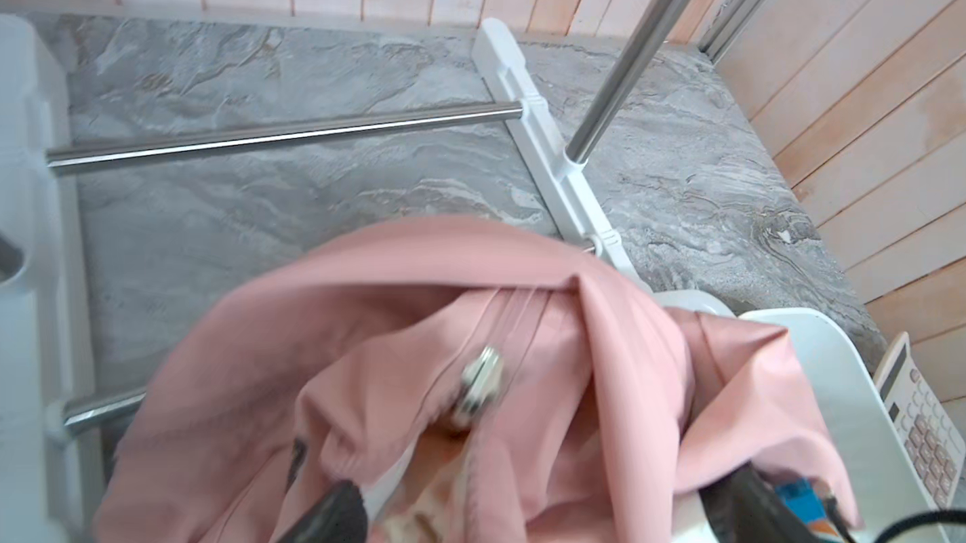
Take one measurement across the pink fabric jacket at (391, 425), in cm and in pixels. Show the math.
Real span: about 27.4 cm
Edges: (132, 424), (825, 427)
Span in the image = sqrt((825 - 132)^2 + (427 - 424)^2) = 693 px
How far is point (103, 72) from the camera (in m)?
0.355
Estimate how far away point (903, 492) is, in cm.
39.9
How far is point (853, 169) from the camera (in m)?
0.634
